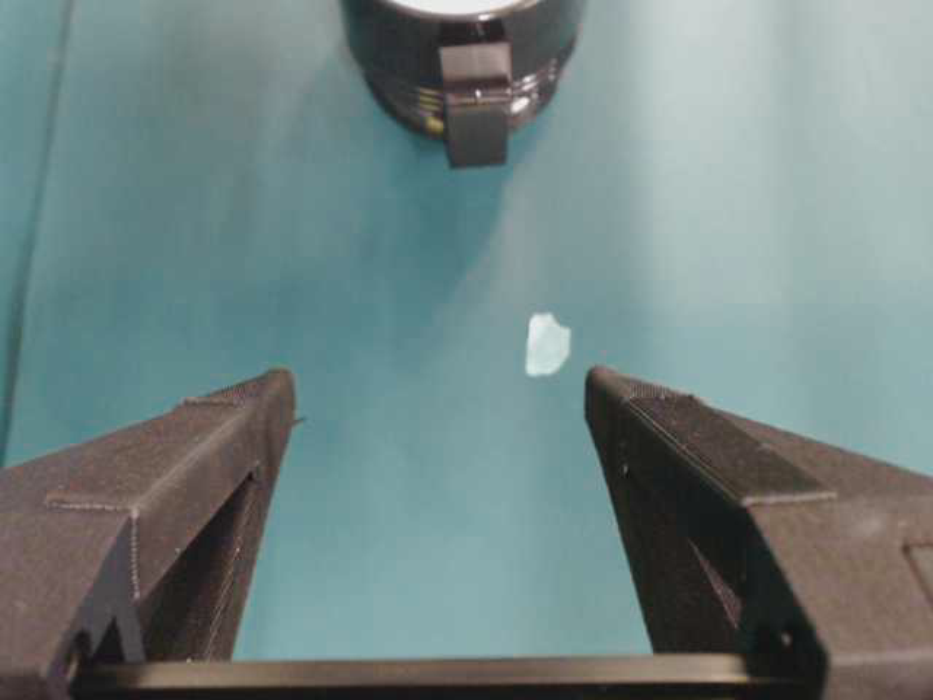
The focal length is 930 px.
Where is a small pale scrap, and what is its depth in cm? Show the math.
Position in the image: (548, 339)
Edges: (547, 374), (550, 313)
Span in the image = √((550 − 547)² + (374 − 313)²) = 61 px
True span ≈ 1.8 cm
Distance from the camera = focal length × true span / span in the image = 930 × 1.8 / 61 = 27.4 cm
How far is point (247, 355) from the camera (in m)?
0.269
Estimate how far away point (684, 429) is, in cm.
11.2
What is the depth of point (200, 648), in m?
0.121
